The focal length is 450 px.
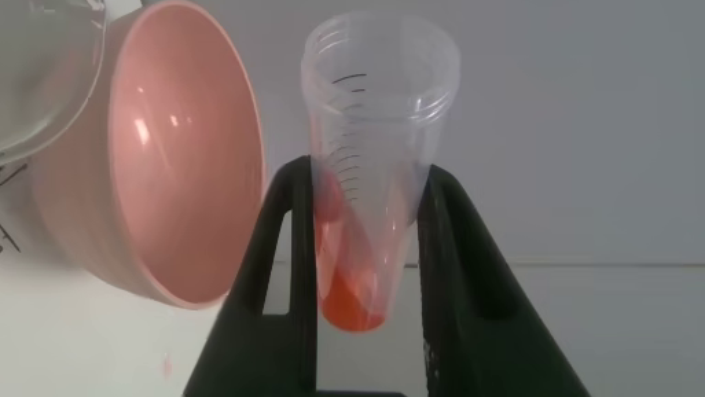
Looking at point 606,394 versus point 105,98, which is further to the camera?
point 606,394

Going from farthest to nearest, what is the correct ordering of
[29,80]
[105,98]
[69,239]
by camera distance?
[29,80], [69,239], [105,98]

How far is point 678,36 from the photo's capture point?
0.892 ft

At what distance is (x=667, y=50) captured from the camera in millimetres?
277

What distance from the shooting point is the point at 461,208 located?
0.104 m

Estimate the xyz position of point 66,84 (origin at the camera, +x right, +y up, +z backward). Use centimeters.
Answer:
(-11.2, 4.5, -16.7)

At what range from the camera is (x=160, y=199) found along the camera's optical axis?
10.10 inches

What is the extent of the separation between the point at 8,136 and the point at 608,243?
40.7 cm

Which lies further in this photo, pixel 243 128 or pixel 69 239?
pixel 243 128

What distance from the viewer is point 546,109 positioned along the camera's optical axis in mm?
307

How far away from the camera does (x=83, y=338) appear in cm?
22.9

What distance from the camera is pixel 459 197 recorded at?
10.7 cm

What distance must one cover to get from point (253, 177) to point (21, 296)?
0.457 ft

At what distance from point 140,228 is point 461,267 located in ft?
0.681

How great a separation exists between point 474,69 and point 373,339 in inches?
12.02

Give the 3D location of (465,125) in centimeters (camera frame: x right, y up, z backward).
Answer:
(7.9, 5.2, -32.0)

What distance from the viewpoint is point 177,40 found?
0.736ft

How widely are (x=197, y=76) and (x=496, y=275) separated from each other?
0.216m

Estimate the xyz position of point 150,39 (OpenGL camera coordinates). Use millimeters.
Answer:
(-98, 77, -210)

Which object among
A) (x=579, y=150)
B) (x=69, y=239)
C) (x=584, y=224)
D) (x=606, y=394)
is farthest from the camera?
(x=606, y=394)

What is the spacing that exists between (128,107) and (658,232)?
1.269 feet

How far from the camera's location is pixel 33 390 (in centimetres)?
19.8
